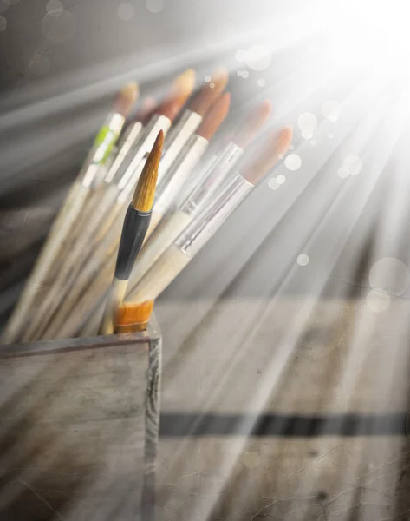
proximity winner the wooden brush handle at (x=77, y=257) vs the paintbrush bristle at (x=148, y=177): paintbrush bristle
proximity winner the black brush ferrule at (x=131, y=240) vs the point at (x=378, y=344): black brush ferrule at (x=131, y=240)
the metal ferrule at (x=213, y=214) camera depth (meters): 0.292
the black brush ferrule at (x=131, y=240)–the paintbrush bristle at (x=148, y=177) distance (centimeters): 2.7
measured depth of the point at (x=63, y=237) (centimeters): 29.4
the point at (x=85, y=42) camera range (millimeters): 303
